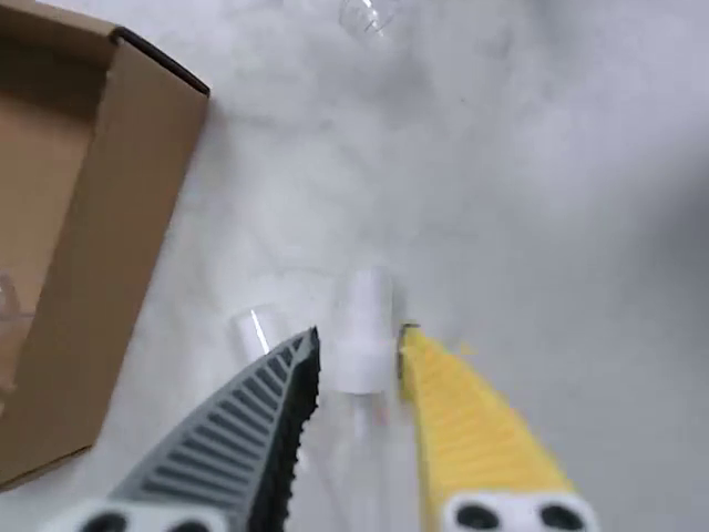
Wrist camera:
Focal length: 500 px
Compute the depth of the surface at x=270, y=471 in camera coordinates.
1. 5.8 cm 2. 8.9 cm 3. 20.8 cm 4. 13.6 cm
2.
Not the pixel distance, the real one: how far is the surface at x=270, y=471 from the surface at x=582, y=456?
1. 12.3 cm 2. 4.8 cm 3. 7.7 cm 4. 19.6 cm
1.
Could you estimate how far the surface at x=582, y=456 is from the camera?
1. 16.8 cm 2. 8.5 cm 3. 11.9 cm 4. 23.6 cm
1.
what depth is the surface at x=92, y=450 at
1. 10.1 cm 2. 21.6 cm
2.
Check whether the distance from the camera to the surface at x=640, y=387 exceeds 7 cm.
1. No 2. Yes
2.
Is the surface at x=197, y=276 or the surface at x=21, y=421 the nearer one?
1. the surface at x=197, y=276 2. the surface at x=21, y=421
2.
